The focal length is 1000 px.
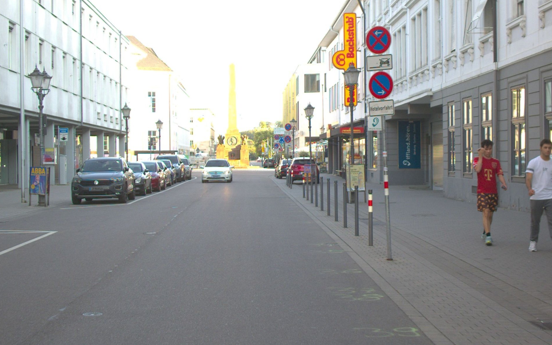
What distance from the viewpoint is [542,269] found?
45.1 feet

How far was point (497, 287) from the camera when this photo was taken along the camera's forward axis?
1231 centimetres

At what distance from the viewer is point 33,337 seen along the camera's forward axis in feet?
27.9

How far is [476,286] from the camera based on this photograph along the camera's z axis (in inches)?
482

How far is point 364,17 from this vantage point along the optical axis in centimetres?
6163

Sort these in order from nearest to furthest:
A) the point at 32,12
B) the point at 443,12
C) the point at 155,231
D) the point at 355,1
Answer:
1. the point at 155,231
2. the point at 443,12
3. the point at 32,12
4. the point at 355,1

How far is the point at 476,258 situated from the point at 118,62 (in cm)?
6210

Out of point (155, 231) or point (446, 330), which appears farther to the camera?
point (155, 231)

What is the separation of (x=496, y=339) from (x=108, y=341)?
10.9 ft

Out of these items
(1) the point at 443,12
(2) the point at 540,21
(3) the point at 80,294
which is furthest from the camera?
(1) the point at 443,12

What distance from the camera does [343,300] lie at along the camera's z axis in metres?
10.9

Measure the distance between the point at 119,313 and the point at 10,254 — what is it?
6.83m

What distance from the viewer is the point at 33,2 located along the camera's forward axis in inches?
1820

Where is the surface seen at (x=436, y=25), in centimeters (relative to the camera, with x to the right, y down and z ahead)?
(632, -574, 3947)

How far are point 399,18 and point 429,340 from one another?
40989 millimetres

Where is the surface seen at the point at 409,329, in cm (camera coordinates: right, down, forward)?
(121, 140, 908)

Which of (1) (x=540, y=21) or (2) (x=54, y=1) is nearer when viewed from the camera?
(1) (x=540, y=21)

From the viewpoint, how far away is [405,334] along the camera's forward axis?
344 inches

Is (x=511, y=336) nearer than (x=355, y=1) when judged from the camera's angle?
Yes

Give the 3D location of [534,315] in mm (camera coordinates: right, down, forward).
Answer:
(2635, 1445, 10230)

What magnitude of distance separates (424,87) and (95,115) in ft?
93.0

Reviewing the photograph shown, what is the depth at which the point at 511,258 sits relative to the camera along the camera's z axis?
15.1 meters

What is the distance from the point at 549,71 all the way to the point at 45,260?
1363 cm
